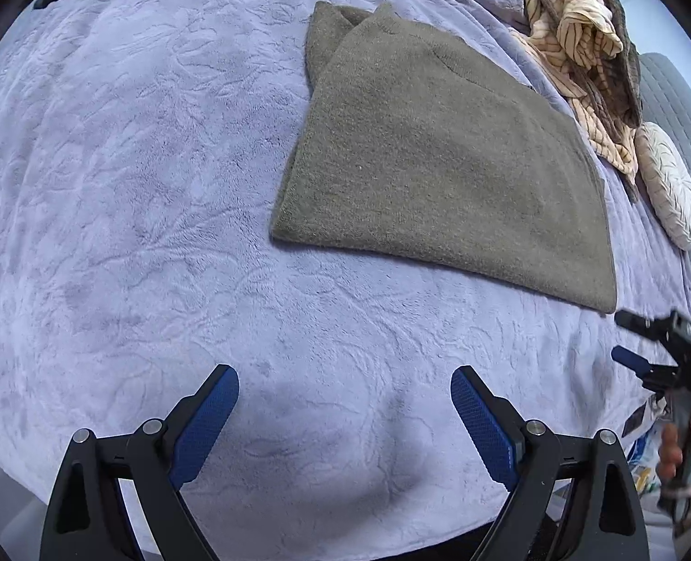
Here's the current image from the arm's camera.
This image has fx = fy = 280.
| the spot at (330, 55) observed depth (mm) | 165 |
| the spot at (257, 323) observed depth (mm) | 136 |
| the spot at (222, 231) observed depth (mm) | 137 |
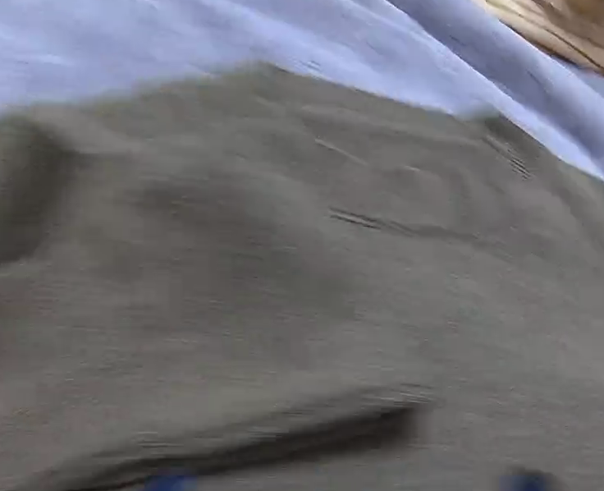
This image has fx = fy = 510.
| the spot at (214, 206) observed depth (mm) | 202 |
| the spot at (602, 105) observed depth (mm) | 307 |
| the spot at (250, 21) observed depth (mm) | 288 |
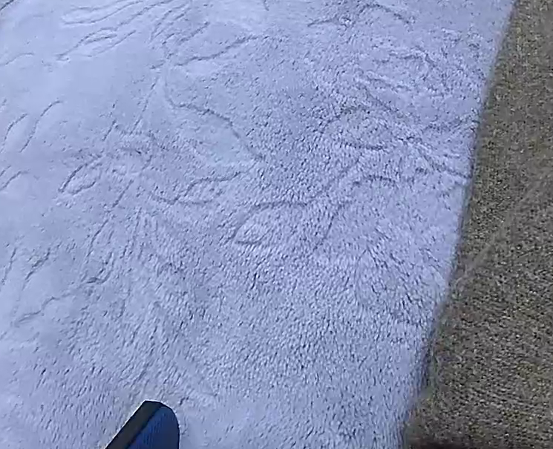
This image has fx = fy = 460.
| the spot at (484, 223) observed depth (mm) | 96 |
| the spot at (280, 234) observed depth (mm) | 109 |
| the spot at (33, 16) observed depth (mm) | 179 |
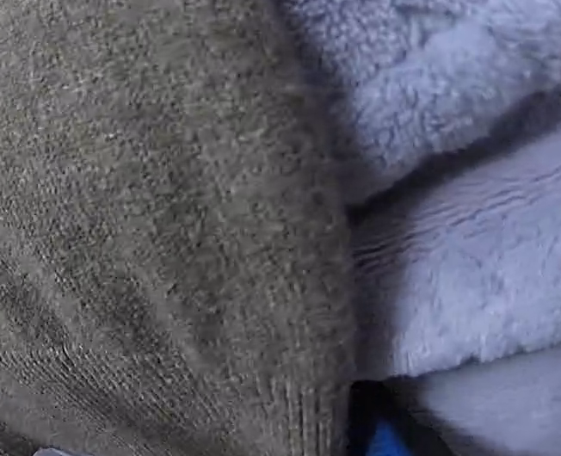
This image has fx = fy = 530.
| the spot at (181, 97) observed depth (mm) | 66 |
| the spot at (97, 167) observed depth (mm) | 75 |
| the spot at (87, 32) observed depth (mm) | 67 |
